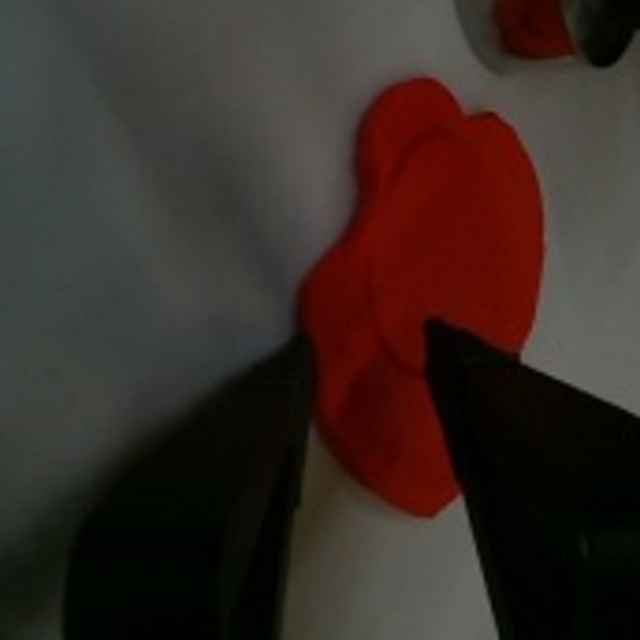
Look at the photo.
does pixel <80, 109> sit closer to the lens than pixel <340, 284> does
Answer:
Yes.
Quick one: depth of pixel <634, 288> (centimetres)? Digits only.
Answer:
23.4
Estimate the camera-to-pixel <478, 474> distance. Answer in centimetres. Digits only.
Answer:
11.9
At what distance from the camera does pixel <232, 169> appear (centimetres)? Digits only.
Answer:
12.2
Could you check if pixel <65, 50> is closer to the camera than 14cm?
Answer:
Yes.
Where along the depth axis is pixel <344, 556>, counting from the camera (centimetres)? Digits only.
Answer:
15.5
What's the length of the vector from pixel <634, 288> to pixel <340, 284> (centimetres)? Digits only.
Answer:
15.9
